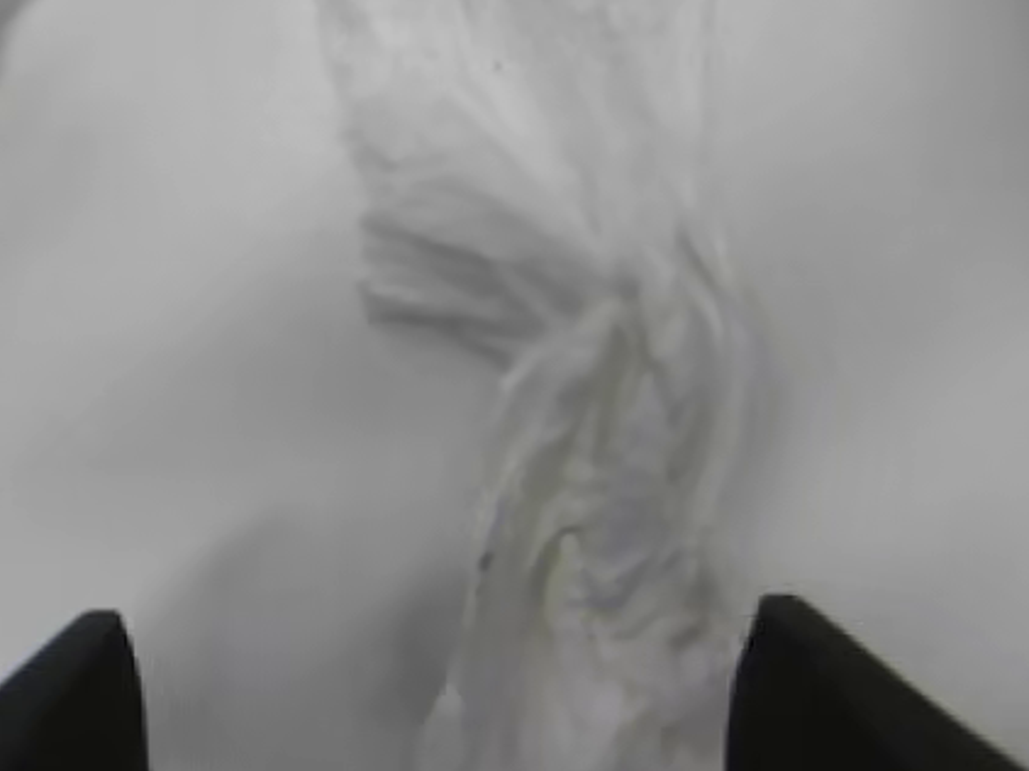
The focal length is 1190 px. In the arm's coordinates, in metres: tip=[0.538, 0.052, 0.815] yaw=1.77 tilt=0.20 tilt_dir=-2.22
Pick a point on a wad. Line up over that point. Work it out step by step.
Wad: at (581, 623)
Going straight down, the gripper lands at: (462, 610)
Offset right in the image: about 0.015 m
Offset up in the image: about -0.003 m
Image right, in the arm's axes = (cos(yaw), sin(yaw)) = (cos(1.77), sin(1.77)) = (-0.198, 0.980)
Image up, in the arm's axes = (-sin(yaw), cos(yaw)) = (-0.980, -0.198)
Move = offset right * image right + offset up * image up = 0.015 * (-0.198, 0.980) + (-0.003) * (-0.980, -0.198) = (0.000, 0.015) m
New position = tip + move = (0.538, 0.052) + (0.000, 0.015) = (0.538, 0.067) m
Length of the move = sqrt(0.000^2 + 0.015^2) = 0.015 m
Lined up already (within 0.02 m)? 0.015 < 0.02, so yes
